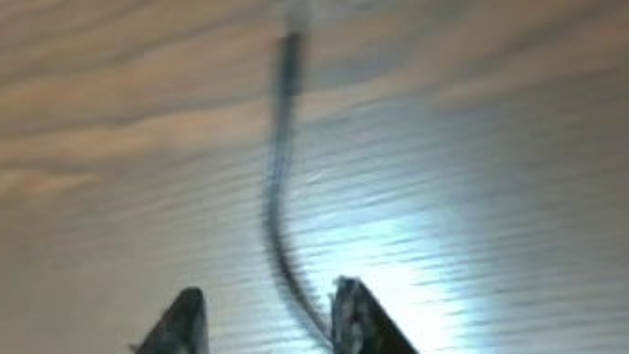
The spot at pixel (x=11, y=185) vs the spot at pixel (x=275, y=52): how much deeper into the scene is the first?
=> 0.052 meters
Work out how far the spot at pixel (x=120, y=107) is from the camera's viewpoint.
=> 0.246 meters
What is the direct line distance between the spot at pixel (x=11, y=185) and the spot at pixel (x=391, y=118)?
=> 0.182 meters
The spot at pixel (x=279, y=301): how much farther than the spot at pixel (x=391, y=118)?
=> 0.037 meters
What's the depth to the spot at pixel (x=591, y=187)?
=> 0.212 meters
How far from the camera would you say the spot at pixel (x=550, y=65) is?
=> 0.202 meters
